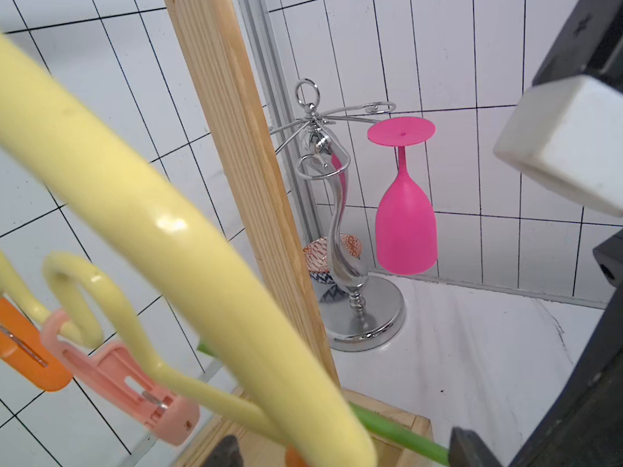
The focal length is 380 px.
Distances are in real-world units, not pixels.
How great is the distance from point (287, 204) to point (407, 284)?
0.379 m

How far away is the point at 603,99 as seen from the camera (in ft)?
0.243

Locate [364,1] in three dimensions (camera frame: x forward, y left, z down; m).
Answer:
(0.525, -0.077, -0.304)

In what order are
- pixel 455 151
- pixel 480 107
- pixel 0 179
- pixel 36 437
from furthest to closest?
pixel 455 151
pixel 480 107
pixel 36 437
pixel 0 179

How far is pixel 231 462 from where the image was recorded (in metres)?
0.089

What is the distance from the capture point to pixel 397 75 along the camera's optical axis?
1.813ft

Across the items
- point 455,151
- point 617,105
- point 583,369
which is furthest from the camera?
point 455,151

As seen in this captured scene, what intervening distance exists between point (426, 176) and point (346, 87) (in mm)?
186

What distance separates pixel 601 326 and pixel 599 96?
9.0 centimetres

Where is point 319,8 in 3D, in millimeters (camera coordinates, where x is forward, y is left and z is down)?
(563, -15, -315)

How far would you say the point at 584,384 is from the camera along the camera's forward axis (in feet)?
0.399

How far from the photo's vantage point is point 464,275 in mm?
668

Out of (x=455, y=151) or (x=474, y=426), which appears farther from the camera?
(x=455, y=151)

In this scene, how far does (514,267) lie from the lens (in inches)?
24.04

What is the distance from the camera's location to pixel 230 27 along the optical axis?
0.243m

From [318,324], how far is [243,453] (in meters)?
0.191

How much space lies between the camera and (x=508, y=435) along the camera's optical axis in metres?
0.390

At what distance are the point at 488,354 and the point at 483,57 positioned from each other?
0.365m

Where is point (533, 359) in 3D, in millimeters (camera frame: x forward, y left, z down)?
(457, -280, 149)

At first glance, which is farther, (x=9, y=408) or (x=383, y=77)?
(x=383, y=77)

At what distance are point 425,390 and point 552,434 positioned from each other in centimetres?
36.2

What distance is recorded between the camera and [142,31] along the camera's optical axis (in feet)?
1.591
